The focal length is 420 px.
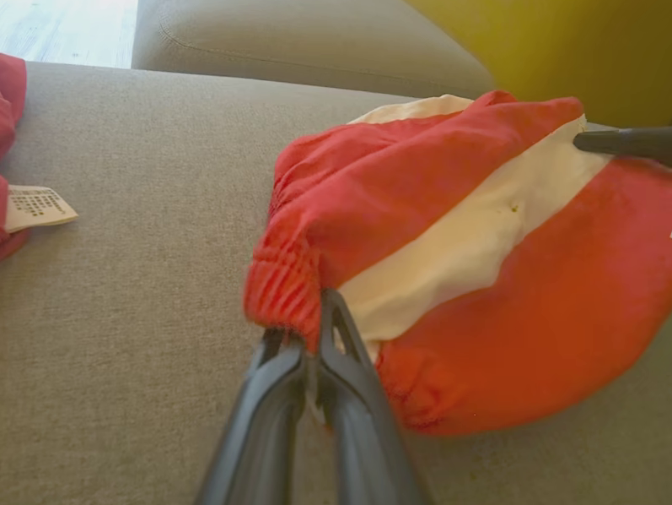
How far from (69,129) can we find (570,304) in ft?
0.894

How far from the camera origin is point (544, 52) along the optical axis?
66.8 centimetres

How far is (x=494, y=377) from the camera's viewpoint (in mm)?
137

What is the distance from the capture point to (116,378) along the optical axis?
140 millimetres

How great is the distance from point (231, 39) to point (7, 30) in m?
1.070

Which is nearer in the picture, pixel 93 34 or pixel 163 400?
pixel 163 400

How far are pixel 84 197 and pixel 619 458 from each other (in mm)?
265

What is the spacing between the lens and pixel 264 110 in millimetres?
298

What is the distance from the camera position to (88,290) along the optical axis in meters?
0.158

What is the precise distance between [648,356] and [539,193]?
10.2 centimetres

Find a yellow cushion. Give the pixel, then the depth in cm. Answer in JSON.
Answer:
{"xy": [570, 2], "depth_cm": 62.1}

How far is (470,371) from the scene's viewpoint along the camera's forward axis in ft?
0.442

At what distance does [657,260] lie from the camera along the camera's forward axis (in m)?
0.196

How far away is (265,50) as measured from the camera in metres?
0.542

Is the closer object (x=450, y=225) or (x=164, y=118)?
(x=450, y=225)

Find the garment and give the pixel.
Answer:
[511, 264]

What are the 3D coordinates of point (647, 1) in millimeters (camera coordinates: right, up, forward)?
(446, 360, 588)

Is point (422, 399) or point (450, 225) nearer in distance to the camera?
point (422, 399)

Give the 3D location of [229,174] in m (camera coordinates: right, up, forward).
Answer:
(-0.061, 0.045, 0.232)
